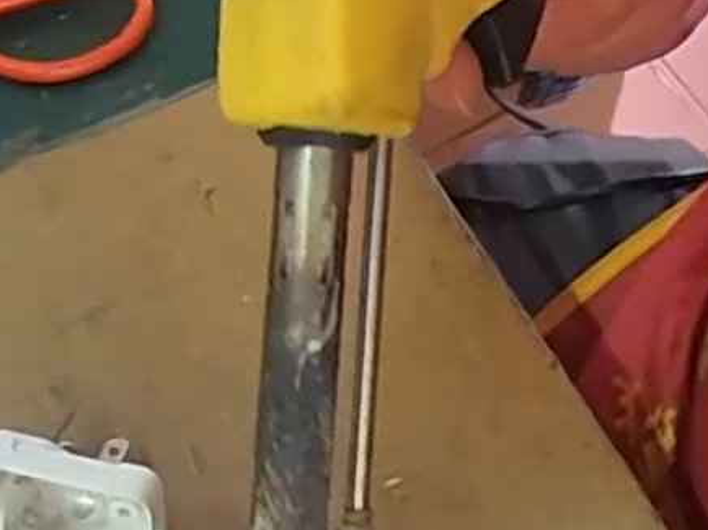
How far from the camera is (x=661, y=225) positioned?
416 mm

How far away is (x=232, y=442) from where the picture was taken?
273 millimetres

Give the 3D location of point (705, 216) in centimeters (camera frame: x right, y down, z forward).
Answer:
(13.0, -1.9, 39.5)

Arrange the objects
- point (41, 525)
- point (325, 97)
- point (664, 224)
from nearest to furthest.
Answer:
point (325, 97)
point (41, 525)
point (664, 224)

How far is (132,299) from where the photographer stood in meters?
0.296

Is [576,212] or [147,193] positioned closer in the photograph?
[147,193]

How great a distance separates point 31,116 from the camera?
33.1 cm

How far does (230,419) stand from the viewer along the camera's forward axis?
0.904 ft

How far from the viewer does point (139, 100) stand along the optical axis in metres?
0.333

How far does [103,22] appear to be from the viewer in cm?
34.6

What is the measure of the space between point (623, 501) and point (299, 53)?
0.513 feet

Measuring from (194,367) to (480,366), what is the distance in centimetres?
7.7

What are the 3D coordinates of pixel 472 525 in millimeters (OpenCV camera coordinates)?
(29, 63, 260)

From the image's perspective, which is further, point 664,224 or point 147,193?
point 664,224

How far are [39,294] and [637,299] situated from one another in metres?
0.222

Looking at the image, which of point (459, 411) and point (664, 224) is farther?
point (664, 224)

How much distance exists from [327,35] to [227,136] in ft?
0.552

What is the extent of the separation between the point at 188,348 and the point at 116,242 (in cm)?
4.3

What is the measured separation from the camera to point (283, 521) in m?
0.170

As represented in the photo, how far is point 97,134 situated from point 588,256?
20.5 cm

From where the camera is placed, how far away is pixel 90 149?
32.3 centimetres

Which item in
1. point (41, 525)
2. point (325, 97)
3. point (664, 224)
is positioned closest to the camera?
point (325, 97)

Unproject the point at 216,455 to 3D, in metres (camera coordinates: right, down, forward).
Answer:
(-0.036, 0.050, 0.272)
